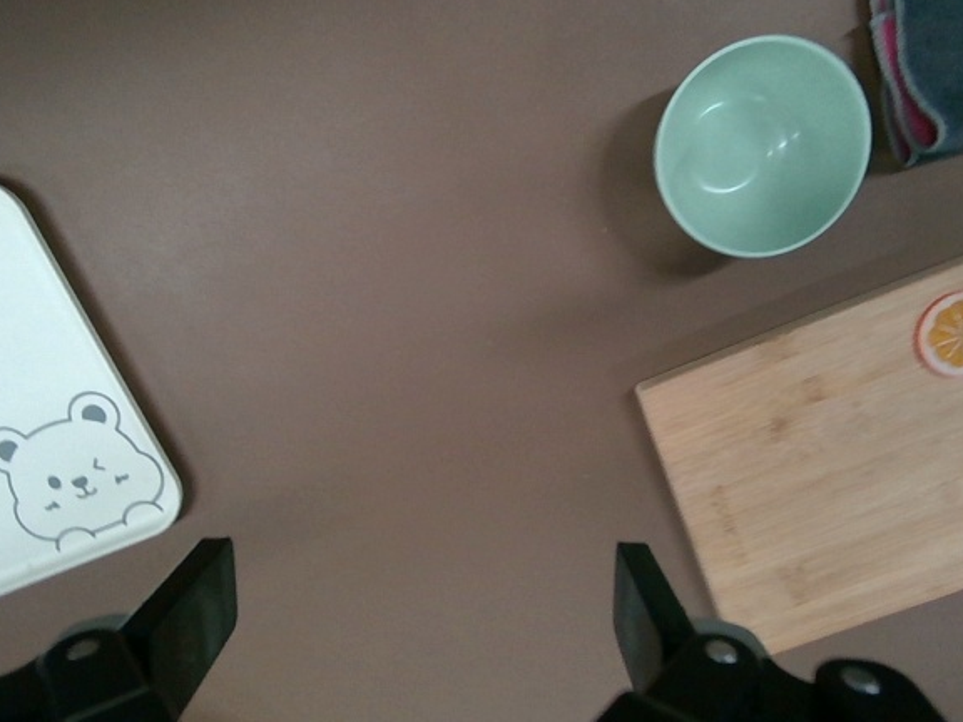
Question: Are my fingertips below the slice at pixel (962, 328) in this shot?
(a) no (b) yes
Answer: (b)

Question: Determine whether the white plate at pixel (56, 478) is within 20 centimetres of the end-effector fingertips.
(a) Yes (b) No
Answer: (b)

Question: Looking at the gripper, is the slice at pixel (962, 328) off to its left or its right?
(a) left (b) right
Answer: (b)

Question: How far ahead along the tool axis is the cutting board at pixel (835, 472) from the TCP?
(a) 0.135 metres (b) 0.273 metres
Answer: (b)

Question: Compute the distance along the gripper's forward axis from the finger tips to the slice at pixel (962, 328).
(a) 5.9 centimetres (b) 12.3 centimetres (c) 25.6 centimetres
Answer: (c)

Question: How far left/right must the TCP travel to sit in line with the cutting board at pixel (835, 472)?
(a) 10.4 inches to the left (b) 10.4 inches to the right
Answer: (b)

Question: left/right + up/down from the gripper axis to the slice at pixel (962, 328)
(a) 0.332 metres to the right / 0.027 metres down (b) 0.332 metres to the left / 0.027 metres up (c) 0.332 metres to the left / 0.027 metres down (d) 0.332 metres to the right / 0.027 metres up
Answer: (d)

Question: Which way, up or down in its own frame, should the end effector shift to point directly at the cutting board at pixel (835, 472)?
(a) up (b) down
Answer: (b)

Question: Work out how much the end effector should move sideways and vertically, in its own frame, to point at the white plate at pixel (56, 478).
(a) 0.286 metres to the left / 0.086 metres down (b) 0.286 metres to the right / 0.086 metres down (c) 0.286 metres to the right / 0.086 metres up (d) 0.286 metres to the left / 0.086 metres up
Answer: (a)

